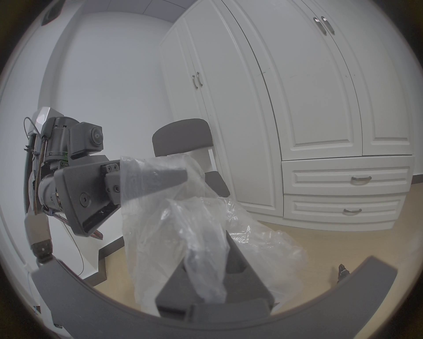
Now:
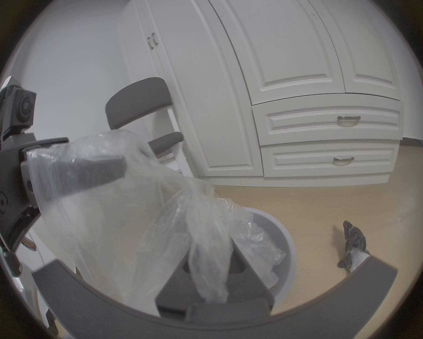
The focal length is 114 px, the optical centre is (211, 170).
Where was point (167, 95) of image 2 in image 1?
[210, 136]
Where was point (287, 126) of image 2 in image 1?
[308, 181]
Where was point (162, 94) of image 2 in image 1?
[206, 136]
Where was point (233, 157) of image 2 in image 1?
[259, 198]
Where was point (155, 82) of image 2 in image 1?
[200, 124]
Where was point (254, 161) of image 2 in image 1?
[277, 204]
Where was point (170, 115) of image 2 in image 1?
[210, 155]
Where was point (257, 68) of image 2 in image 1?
[290, 130]
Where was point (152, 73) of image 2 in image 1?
[196, 113]
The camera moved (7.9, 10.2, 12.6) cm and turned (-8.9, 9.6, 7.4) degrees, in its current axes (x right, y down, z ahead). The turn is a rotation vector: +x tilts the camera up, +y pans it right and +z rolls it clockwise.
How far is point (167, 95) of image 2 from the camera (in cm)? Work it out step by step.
Same point in image 1: (210, 136)
Lens distortion: too large to triangulate
Depth ≈ 51.9 cm
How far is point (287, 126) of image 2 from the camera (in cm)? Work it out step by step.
Same point in image 1: (308, 181)
Lens distortion: too large to triangulate
Depth ≈ 39.7 cm
